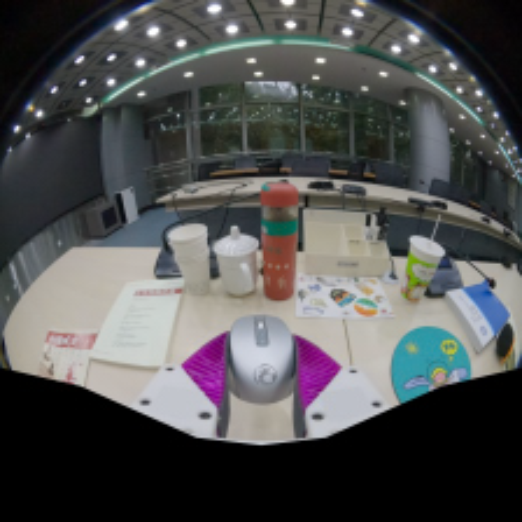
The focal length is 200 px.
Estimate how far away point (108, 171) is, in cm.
329.0
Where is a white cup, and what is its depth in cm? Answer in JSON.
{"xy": [189, 250], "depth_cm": 37.7}
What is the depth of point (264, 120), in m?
4.054
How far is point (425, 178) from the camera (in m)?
2.630
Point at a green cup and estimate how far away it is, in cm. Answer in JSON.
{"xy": [422, 266], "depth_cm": 30.7}
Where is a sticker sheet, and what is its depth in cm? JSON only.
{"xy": [346, 297], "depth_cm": 40.7}
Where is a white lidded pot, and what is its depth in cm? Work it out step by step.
Position in the image: (236, 262)
Opposite edges: (235, 227), (235, 294)
Apparent size = 294 - 227 = 67 px
Real size ≈ 13.6 cm
Distance from the camera = focal length × real size / apparent size = 200 × 13.6 / 67 = 40.6 cm
